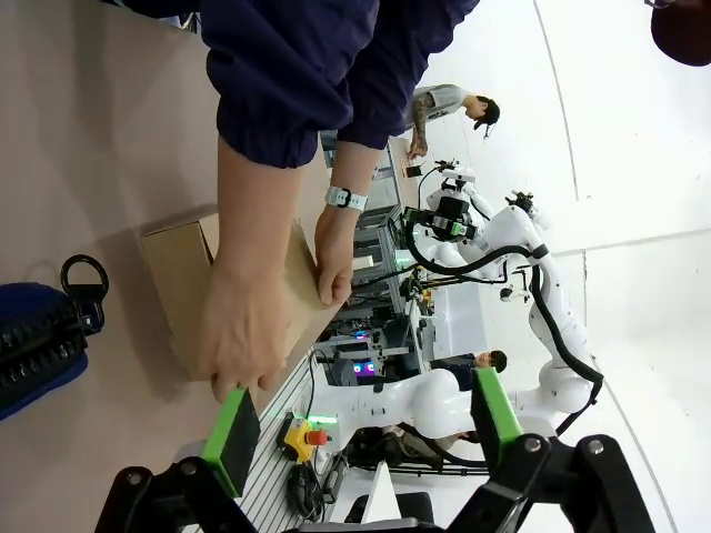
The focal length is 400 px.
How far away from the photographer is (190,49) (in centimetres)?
49.1

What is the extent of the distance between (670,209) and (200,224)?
4440 millimetres

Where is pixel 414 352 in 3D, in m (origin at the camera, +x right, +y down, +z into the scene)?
(0.394, 0.539, 2.654)

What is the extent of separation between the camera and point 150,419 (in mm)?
364

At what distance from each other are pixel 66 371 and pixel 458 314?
2.577 m

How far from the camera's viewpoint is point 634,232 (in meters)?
3.389

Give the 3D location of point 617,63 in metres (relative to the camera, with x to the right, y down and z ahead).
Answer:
(2.573, -2.060, 2.992)

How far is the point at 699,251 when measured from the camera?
3.184m

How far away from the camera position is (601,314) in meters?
3.709

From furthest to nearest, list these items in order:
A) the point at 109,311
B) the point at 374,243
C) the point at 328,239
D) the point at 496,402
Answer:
the point at 374,243 → the point at 328,239 → the point at 109,311 → the point at 496,402

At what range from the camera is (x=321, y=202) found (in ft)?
3.212

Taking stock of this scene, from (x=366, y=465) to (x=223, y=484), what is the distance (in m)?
3.074

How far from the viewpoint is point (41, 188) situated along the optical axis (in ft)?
0.878

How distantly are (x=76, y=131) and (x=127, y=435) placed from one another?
30.1cm

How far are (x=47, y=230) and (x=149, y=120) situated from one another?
202 millimetres

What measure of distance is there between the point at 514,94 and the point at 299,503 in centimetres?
382.1

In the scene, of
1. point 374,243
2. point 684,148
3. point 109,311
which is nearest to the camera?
point 109,311

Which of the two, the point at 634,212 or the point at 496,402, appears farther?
the point at 634,212

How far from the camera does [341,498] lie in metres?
2.480

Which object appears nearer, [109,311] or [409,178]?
[109,311]

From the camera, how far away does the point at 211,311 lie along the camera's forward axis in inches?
13.69

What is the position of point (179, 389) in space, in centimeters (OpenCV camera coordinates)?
(-20.3, 13.4, 41.8)

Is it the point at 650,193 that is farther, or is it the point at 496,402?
the point at 650,193
